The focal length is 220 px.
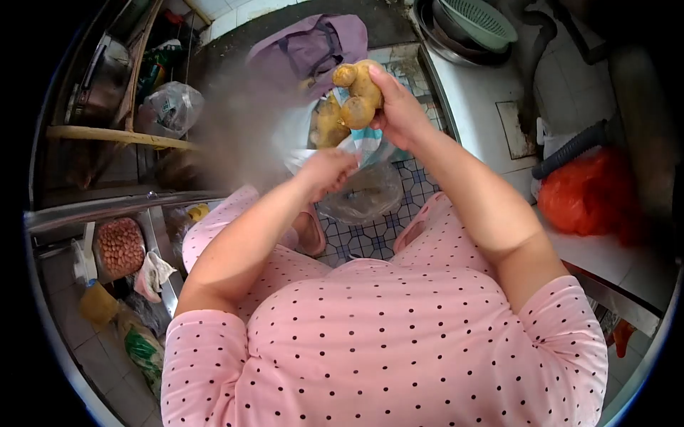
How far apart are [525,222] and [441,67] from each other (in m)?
0.594

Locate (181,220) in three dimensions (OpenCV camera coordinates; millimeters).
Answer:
(-549, 23, 525)

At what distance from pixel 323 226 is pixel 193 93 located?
1.991 ft

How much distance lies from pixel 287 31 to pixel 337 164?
1.435 ft

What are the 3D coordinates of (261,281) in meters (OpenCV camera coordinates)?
(-0.160, 0.114, 0.329)

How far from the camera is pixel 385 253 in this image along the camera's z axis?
74.6 cm

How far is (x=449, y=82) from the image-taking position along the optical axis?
1.845 feet

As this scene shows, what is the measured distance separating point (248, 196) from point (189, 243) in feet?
0.601

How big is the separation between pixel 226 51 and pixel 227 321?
0.892m

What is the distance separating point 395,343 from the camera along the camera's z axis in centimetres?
14.8

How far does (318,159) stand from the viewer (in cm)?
33.3

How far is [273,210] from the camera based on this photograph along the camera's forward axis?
0.919 feet

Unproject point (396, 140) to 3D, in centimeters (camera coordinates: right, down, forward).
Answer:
(5.4, -10.2, 28.9)

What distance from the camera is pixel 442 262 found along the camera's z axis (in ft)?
1.106

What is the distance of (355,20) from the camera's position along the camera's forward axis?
379mm

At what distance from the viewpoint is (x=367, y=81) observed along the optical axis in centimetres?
24.0

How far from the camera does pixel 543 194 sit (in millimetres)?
369

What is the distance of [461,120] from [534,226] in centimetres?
49.4
